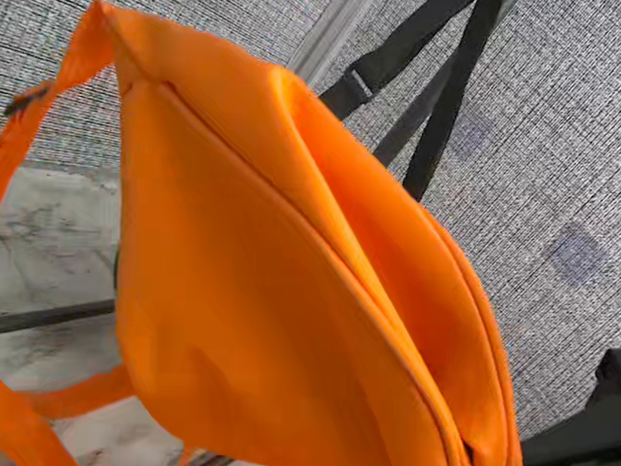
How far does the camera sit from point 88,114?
678 millimetres

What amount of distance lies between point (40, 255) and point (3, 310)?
3.23 inches

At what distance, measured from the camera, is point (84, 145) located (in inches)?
27.66

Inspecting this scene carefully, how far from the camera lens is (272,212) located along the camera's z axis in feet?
0.55

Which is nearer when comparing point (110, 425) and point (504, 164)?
point (110, 425)

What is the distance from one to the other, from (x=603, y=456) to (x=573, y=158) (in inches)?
22.57

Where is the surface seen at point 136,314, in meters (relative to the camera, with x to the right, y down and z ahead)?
(-0.067, 0.031, 0.211)

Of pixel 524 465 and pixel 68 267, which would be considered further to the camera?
pixel 68 267

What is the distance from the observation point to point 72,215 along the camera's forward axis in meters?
0.61

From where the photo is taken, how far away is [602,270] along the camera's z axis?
638 millimetres

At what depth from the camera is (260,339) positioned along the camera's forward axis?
194mm

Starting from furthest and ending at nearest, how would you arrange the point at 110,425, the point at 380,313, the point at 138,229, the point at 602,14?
the point at 602,14 → the point at 110,425 → the point at 138,229 → the point at 380,313

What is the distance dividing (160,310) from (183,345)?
0.051 feet

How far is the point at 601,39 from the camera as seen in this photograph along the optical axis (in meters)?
0.64

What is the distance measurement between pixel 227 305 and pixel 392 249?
0.219ft

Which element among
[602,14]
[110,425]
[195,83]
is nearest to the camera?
[195,83]

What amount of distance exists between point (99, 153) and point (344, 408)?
632 millimetres

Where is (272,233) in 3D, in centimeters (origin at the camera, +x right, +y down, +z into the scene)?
(-1.1, 0.1, 17.1)

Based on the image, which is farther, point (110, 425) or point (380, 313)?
point (110, 425)

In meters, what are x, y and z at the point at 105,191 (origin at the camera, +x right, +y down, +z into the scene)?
(-0.252, -0.047, 0.683)

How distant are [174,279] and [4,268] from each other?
377 millimetres

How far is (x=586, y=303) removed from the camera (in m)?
0.65

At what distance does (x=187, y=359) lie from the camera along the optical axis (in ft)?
0.69
